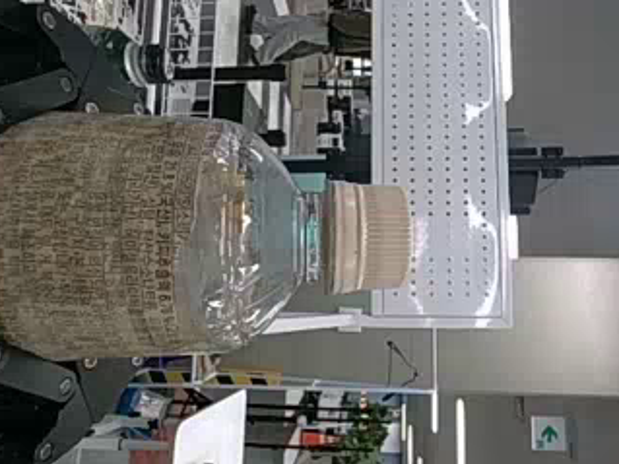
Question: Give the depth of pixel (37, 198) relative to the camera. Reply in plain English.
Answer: The z-distance from the camera to pixel (37, 198) is 9.1 centimetres.

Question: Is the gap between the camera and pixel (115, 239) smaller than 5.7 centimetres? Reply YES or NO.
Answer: NO

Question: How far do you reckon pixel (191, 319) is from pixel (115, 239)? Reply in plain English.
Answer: Going straight from pixel (191, 319) to pixel (115, 239) covers 2.4 centimetres.

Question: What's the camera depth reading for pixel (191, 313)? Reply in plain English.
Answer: Measured from the camera, pixel (191, 313) is 9.5 centimetres away.

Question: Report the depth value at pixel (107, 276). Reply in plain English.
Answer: Along the camera's viewing axis, pixel (107, 276) is 9.0 centimetres out.

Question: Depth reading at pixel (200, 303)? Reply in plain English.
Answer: From the look of it, pixel (200, 303) is 9.5 centimetres from the camera.

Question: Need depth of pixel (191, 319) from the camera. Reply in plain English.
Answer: The camera's distance to pixel (191, 319) comes out to 9.6 centimetres.

